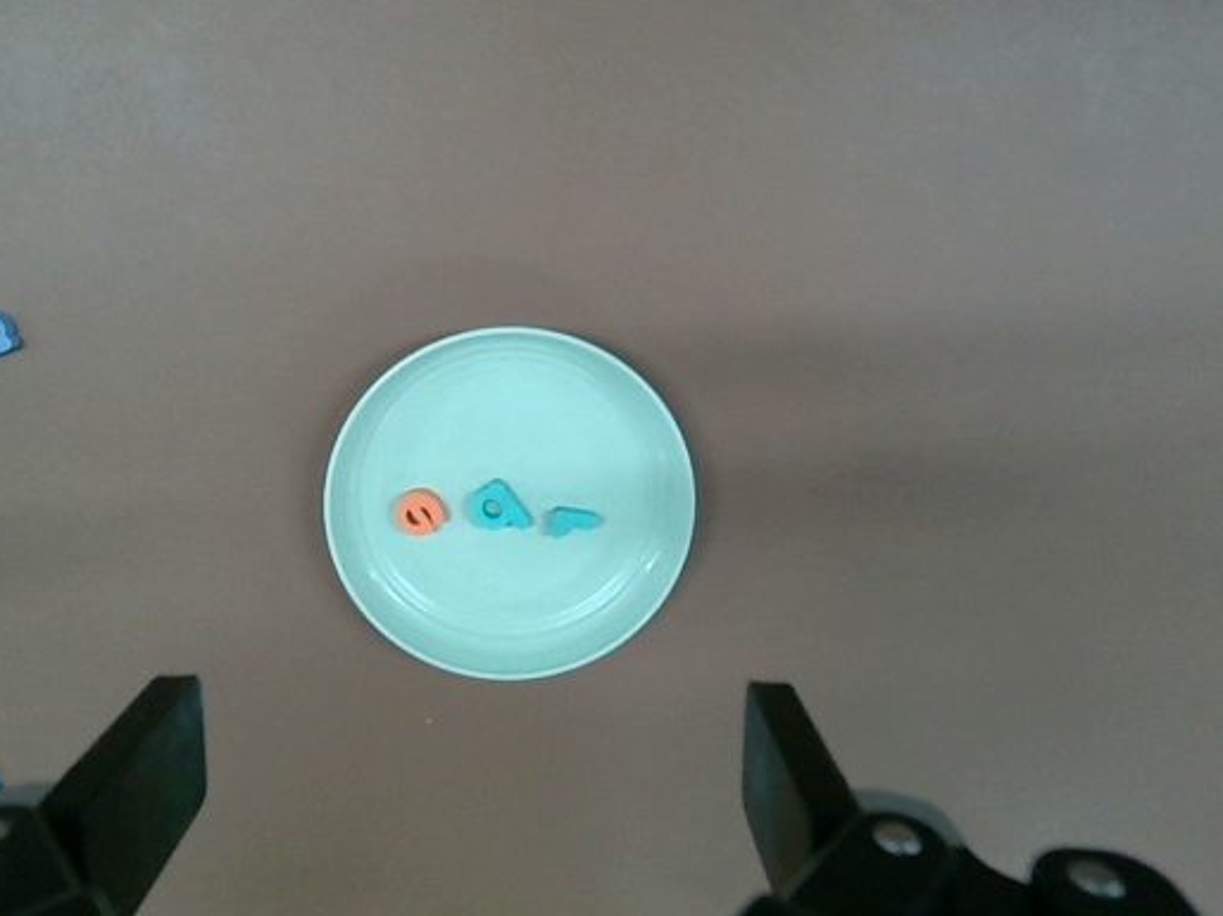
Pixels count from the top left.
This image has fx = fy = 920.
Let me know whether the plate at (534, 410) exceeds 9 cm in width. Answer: yes
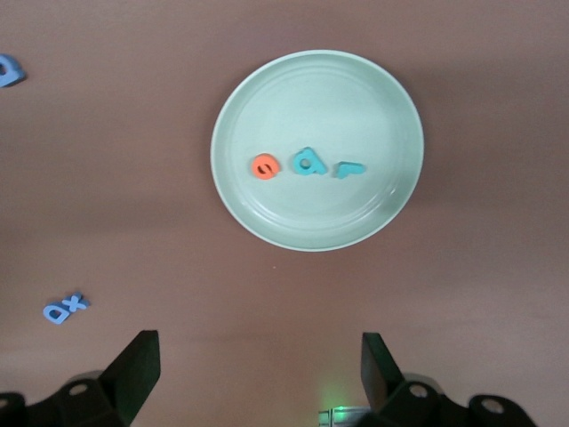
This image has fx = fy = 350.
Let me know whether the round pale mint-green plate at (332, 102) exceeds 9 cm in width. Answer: yes
